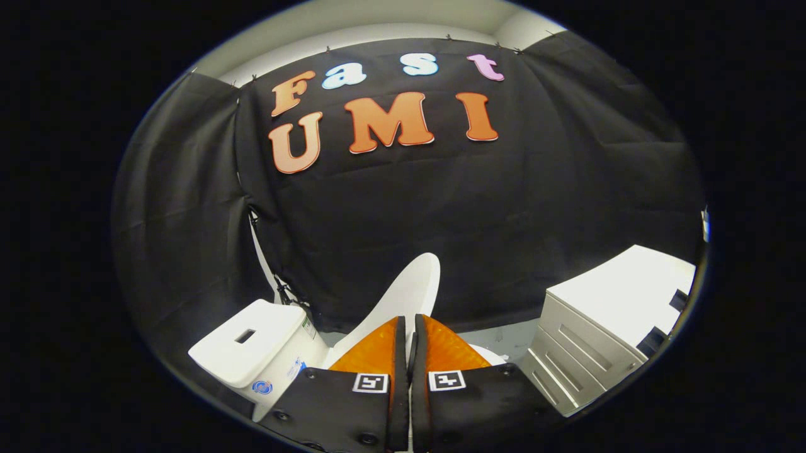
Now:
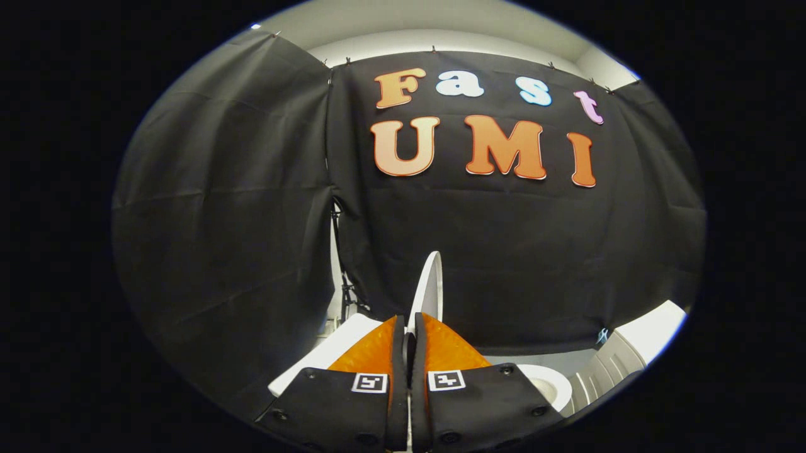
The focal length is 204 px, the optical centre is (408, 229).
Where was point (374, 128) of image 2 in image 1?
[271, 135]
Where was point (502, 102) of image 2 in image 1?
[384, 81]
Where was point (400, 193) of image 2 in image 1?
[299, 188]
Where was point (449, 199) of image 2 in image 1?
[341, 183]
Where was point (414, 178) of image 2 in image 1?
[308, 172]
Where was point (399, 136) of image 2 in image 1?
[290, 137]
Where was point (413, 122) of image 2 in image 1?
[300, 121]
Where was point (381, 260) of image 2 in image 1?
[303, 254]
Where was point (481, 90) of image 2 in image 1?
[364, 76]
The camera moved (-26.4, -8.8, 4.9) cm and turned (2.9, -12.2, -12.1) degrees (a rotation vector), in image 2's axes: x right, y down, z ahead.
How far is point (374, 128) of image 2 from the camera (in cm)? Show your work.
Match in image 1: (271, 135)
Lens distortion: too large to triangulate
Estimated depth ≈ 95.3 cm
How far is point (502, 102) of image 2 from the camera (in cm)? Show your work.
Match in image 1: (384, 81)
Lens distortion: too large to triangulate
Estimated depth ≈ 74.4 cm
